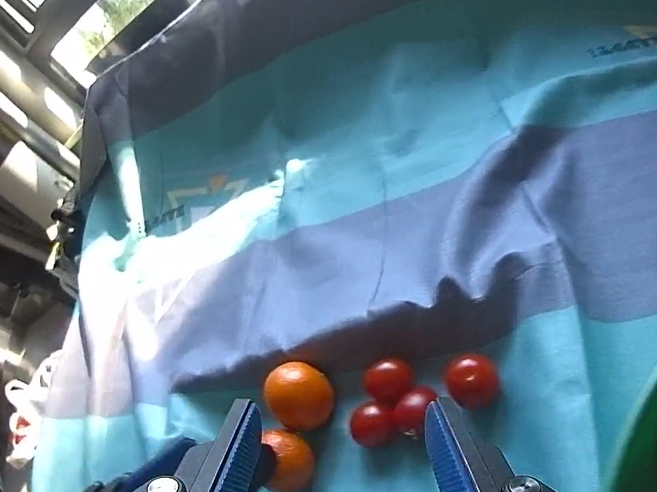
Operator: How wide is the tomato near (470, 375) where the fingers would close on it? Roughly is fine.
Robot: The span of the tomato near (470, 375) from edge to edge is 3 centimeters.
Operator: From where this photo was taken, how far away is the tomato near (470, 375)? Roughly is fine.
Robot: The tomato near (470, 375) lies at roughly 20 centimeters from the camera.
